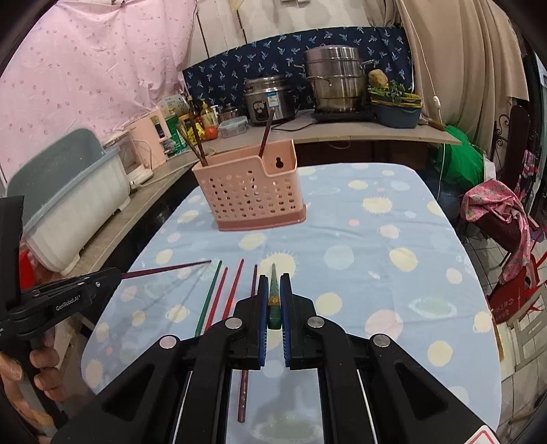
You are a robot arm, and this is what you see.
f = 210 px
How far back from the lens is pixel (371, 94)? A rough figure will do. About 0.70 m
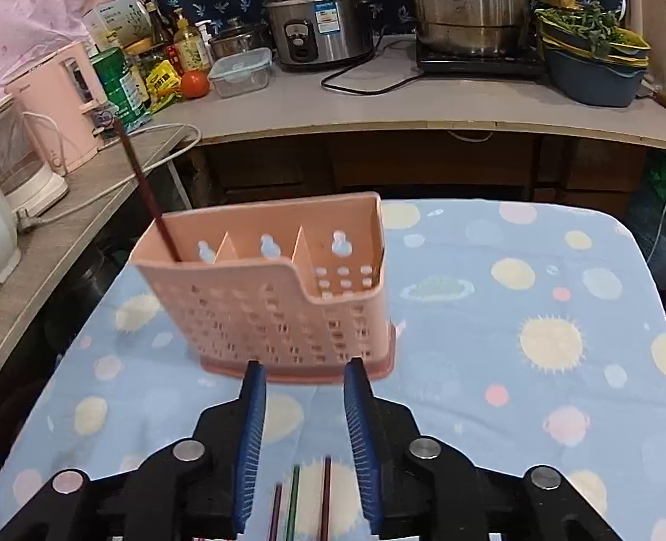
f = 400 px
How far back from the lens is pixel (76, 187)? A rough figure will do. About 0.61 m
